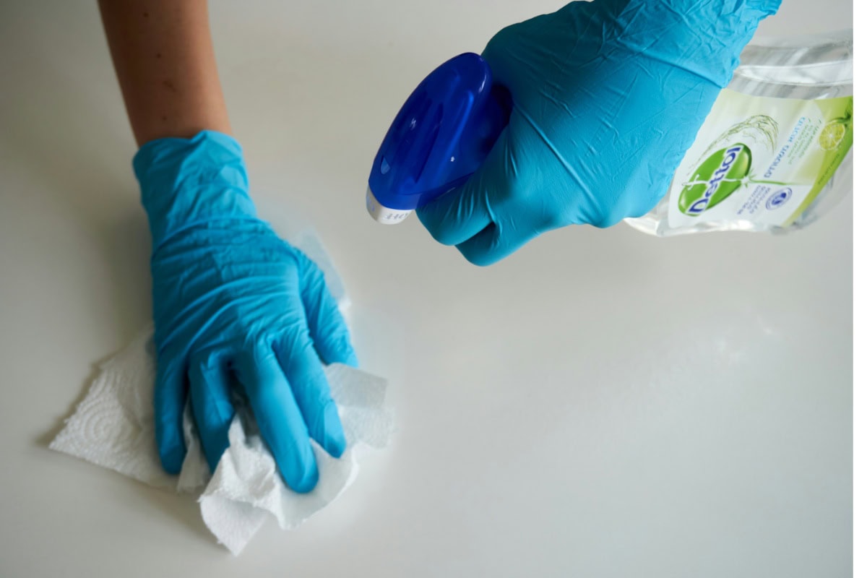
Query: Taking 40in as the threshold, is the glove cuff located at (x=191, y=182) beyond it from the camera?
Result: nope
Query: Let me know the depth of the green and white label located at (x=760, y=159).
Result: 18.5in
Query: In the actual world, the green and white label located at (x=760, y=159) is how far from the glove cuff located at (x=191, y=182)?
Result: 12.8in
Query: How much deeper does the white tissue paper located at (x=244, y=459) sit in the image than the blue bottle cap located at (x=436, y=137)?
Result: 2.3in
